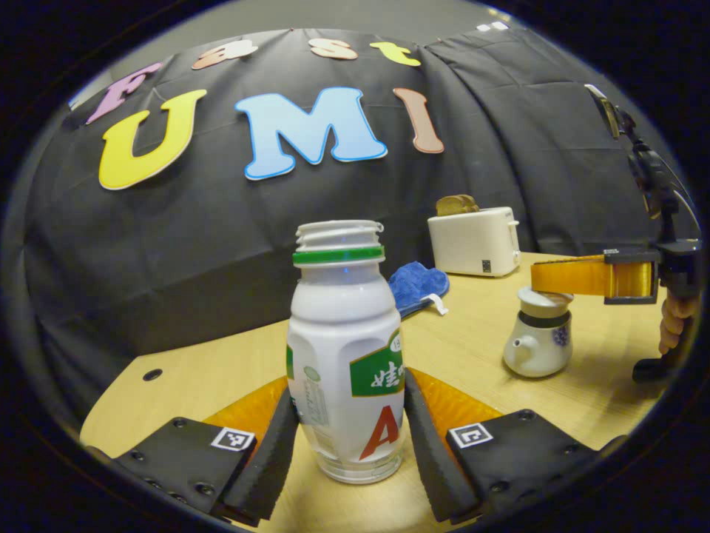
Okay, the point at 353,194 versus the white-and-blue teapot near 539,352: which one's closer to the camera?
The nearer one is the white-and-blue teapot near 539,352.
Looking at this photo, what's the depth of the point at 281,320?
Roughly 0.552 metres.
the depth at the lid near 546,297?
Approximately 0.168 metres.
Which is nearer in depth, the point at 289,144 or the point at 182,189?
The point at 182,189, I think.
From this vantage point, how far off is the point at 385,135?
0.588 metres, roughly.
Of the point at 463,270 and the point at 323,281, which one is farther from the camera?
My answer is the point at 463,270.
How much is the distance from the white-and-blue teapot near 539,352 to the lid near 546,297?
0.062 metres
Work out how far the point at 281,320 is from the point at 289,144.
0.500 metres or so.
